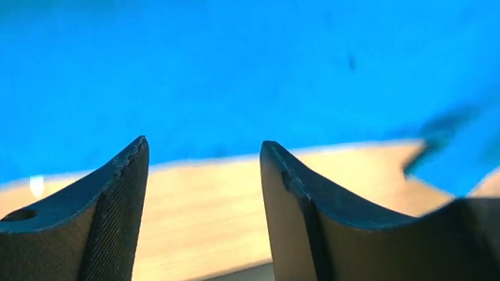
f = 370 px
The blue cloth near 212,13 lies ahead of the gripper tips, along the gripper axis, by 0.09 metres.
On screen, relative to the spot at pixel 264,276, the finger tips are higher.
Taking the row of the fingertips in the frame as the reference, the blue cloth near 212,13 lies above it.
